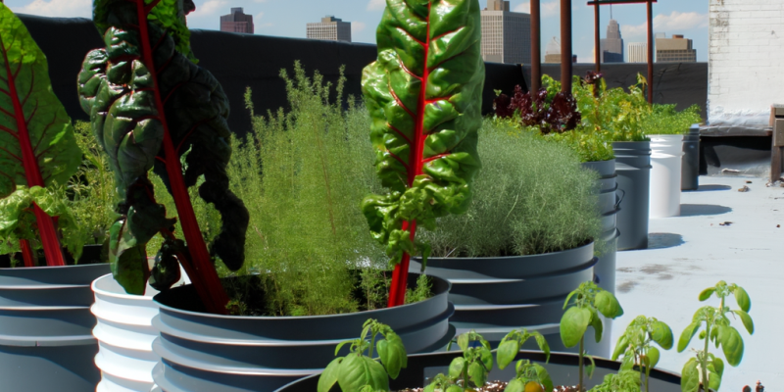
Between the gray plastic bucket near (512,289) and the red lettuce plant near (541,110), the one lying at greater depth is the red lettuce plant.
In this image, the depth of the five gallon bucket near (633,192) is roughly three hundred thirty centimetres.
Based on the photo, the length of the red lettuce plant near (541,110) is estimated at twenty-four centimetres.
